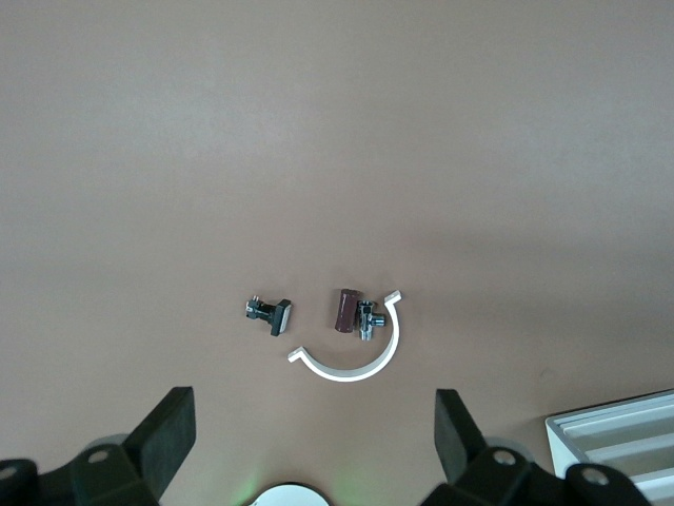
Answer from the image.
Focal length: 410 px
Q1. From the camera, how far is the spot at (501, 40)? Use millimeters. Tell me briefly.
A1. From the viewpoint of this photo, the spot at (501, 40) is 549 millimeters away.

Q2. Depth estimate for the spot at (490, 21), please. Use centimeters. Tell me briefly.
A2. From the viewpoint of this photo, the spot at (490, 21) is 54.4 centimeters away.

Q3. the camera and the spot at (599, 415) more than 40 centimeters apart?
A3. Yes

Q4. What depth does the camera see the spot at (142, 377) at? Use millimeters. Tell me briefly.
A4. From where the picture was taken, the spot at (142, 377) is about 661 millimeters away.

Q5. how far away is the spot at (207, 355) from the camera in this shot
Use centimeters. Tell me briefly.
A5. The spot at (207, 355) lies at roughly 65.1 centimeters from the camera.

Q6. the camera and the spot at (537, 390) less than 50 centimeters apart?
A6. No

